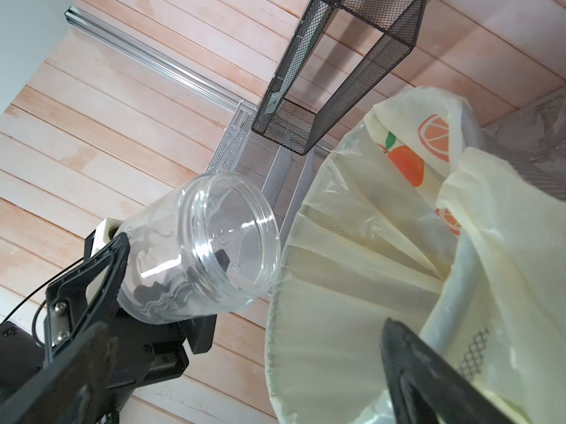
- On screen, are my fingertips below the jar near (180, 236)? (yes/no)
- Yes.
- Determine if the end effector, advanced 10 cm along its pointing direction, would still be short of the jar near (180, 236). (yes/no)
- No
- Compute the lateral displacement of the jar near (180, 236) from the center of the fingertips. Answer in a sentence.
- The lateral offset of the jar near (180, 236) from the gripper fingertips is 4.0 cm to the left.
